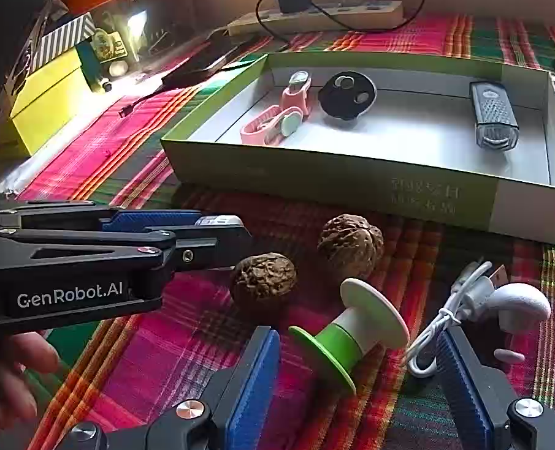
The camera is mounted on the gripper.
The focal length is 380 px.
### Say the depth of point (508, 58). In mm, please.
314 mm, roughly.

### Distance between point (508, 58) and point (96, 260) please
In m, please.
Straight line: 0.40 m.

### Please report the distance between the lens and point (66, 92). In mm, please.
About 471 mm from the camera.

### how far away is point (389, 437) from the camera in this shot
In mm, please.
Somewhere near 115 mm.

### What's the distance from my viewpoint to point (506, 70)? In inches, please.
I'd estimate 9 in.

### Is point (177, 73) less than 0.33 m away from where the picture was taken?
no

